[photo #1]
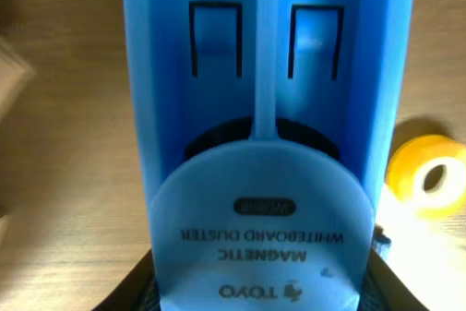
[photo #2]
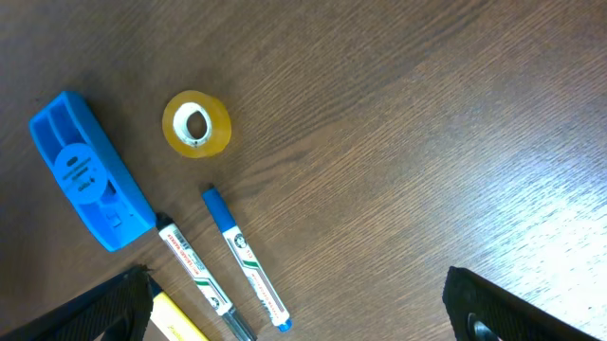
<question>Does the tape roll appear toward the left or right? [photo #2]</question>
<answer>left</answer>
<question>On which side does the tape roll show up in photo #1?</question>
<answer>right</answer>
